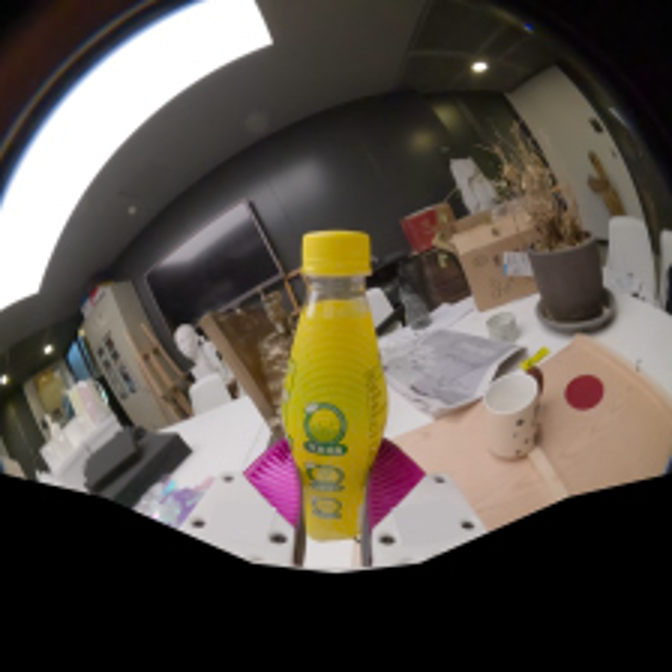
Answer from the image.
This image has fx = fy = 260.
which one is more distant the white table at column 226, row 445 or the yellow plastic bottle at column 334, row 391 the white table
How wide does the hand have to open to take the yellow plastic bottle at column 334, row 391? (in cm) about 4.2 cm
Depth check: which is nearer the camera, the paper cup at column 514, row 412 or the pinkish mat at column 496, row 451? the paper cup
